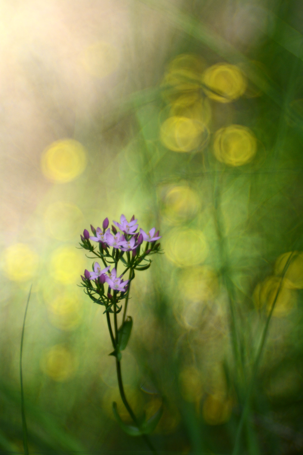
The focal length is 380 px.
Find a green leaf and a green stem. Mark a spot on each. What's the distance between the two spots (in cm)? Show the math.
Green leaf: at (125, 333), depth ≈ 26.1 cm
Green stem: at (127, 299), depth ≈ 25.5 cm
Difference in the image plane ≈ 2.5 cm
Depth difference = 26.1 - 25.5 = 0.6 cm
Total distance = sqrt(difference in the image plane^2 + depth difference^2) = sqrt(2.5^2 + 0.6^2) = 2.6 cm
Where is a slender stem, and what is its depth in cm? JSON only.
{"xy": [127, 405], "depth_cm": 24.6}
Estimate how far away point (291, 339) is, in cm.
34.6
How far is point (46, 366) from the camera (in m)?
0.381
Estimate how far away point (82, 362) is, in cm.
37.0
